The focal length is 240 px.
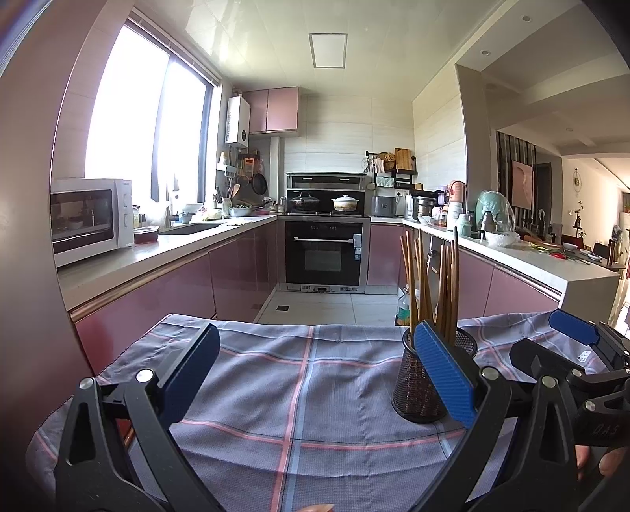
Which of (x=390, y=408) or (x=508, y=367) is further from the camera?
(x=508, y=367)

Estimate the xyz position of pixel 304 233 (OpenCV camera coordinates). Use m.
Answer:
(-0.119, -0.212, 2.397)

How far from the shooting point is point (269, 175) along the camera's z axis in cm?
278.4

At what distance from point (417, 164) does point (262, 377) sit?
2.951 m

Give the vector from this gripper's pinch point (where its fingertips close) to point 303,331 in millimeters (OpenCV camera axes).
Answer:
(-23, 102, 288)

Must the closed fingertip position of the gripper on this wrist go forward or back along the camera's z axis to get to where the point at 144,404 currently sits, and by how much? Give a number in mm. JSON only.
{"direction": "back", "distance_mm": 83}

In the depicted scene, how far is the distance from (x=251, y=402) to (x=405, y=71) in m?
2.679

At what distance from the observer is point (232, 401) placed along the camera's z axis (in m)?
0.248

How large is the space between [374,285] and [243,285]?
1.460 m

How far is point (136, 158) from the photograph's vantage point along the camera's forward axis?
116.5 centimetres

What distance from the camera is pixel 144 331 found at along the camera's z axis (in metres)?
0.551

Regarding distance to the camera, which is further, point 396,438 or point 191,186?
point 191,186

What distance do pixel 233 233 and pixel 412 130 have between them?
2.571 m

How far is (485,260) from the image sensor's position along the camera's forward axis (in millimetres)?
920

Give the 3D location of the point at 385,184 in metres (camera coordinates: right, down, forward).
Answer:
(0.812, -0.825, 2.708)

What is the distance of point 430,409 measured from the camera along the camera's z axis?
0.699ft

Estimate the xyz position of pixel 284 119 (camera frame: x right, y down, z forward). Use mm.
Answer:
(-362, -1531, 2420)

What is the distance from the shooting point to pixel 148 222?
119.0 cm

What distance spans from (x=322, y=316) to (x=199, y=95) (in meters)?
2.408

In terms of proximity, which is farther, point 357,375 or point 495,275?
point 495,275

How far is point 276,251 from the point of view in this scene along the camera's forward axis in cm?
242.9

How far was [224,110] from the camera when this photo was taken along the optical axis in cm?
207.0

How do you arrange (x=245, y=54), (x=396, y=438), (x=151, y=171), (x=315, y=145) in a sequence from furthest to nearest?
1. (x=315, y=145)
2. (x=245, y=54)
3. (x=151, y=171)
4. (x=396, y=438)

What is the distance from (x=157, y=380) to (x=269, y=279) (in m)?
2.210

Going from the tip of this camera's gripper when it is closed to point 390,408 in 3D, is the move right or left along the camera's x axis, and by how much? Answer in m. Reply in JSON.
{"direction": "right", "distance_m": 0.092}

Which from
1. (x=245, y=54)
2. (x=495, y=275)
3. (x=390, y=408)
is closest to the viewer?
(x=390, y=408)

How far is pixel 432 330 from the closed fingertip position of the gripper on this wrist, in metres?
0.063
